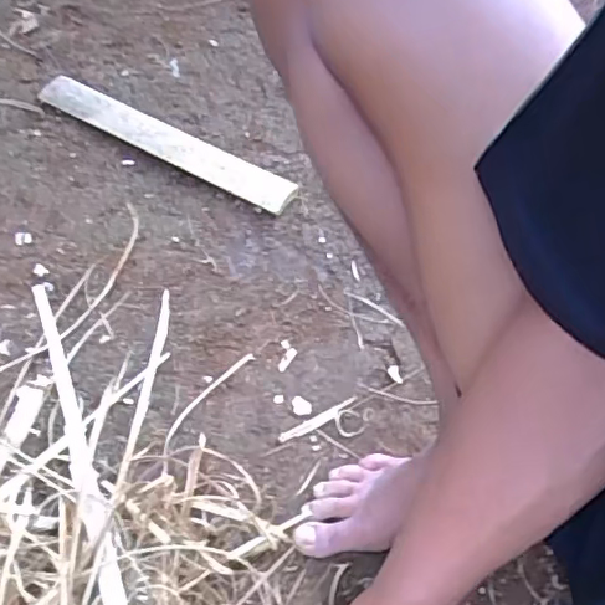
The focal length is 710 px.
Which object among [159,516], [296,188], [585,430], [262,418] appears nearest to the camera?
[585,430]

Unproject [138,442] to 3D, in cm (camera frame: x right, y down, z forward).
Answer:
(-14.7, 12.6, 62.9)

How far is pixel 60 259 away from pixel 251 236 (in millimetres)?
202

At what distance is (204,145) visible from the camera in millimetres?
825

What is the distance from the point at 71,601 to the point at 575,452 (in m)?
0.40

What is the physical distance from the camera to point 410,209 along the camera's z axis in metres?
0.40

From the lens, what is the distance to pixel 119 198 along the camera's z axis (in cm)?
79.3

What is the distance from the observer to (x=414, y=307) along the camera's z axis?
1.495 feet

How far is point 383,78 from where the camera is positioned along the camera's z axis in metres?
0.36

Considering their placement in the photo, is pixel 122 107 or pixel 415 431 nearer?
pixel 415 431

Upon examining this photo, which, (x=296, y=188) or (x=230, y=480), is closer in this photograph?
(x=230, y=480)

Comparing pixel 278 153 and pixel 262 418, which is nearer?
pixel 262 418

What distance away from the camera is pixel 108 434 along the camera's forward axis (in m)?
0.62

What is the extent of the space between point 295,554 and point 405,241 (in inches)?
12.24

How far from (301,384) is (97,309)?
217mm

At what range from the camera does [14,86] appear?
2.870 feet

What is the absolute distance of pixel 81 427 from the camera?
1.964 ft

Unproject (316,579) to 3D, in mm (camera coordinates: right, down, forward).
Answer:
(11, 231, 586)

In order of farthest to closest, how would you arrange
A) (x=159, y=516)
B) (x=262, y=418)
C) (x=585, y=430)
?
(x=262, y=418) > (x=159, y=516) > (x=585, y=430)

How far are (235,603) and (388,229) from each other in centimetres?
33.2

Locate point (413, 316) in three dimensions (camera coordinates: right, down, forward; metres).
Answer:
(0.072, 0.009, 0.468)

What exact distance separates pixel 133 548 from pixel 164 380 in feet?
0.56

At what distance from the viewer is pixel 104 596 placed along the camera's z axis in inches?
20.61
